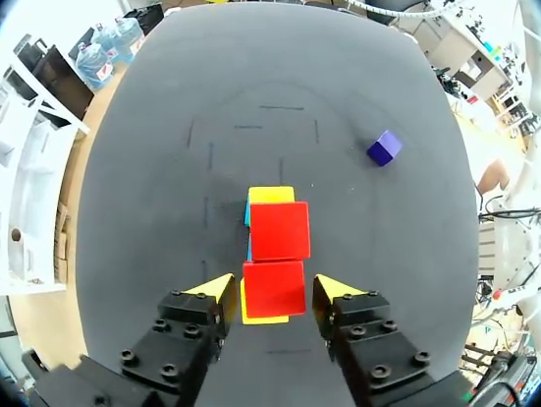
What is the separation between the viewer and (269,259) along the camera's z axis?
102mm

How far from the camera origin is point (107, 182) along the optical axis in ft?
0.722

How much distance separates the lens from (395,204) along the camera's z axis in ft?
0.769

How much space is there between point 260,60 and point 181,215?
0.262 meters

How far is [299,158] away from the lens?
240 millimetres

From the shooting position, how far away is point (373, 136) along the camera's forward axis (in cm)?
25.4

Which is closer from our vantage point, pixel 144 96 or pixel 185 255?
pixel 185 255

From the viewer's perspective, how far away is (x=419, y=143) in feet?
0.849

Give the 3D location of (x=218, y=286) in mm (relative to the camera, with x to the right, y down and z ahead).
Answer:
(-27, 42, 97)

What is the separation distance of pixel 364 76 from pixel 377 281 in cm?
32.2

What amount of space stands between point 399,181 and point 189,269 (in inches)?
11.22

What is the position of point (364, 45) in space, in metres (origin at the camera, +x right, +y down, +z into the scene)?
(0.195, -0.327, 0.304)

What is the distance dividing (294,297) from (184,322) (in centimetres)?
5.8

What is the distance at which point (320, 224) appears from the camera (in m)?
0.225

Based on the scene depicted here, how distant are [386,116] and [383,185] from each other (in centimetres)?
11.9

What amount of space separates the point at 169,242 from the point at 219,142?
0.133 m

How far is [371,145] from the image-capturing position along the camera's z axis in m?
0.250

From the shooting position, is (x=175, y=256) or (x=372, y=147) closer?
(x=175, y=256)

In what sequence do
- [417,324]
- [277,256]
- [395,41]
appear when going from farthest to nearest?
[395,41] → [417,324] → [277,256]

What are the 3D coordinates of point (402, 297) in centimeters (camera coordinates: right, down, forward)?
(17.1, 12.4, 21.0)

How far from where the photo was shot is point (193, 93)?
0.254 meters

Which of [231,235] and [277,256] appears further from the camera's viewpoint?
[231,235]

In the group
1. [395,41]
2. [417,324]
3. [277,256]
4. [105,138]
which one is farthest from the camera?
[395,41]
